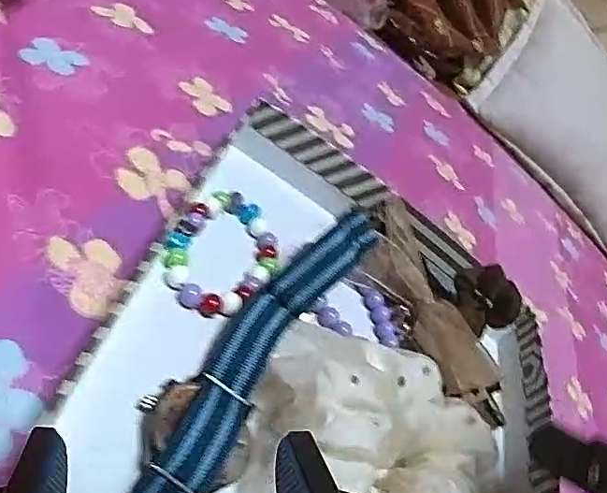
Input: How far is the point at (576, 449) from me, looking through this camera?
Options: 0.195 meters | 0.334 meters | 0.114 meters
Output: 0.195 meters
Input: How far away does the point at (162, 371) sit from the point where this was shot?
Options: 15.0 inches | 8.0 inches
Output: 8.0 inches
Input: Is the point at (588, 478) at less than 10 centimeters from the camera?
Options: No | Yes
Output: No
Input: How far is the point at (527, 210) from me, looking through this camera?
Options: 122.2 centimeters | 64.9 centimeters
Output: 64.9 centimeters
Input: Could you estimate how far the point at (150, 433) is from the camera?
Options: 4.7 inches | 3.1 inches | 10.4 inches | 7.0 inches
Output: 7.0 inches
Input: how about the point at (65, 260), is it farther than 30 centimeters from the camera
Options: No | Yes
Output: No
